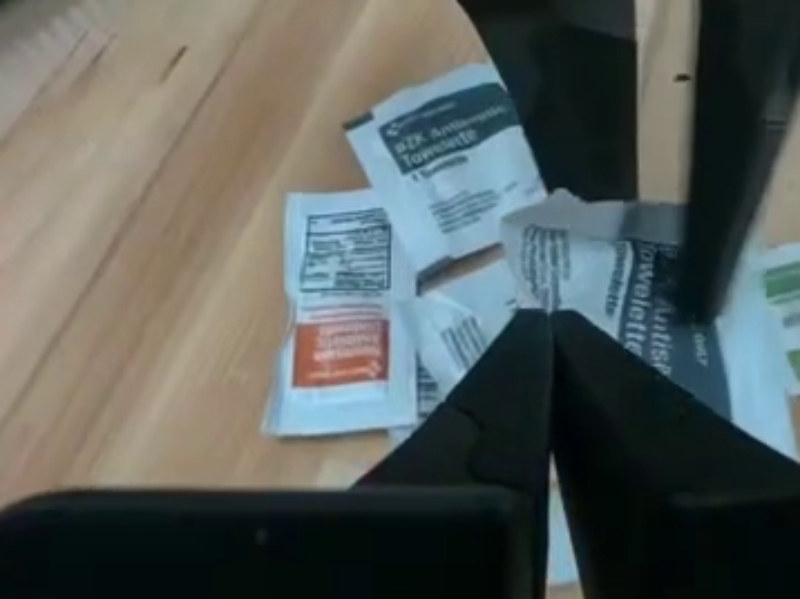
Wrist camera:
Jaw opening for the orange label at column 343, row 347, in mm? 15 mm
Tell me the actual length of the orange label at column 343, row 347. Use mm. 21 mm
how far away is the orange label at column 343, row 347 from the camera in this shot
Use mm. 167 mm
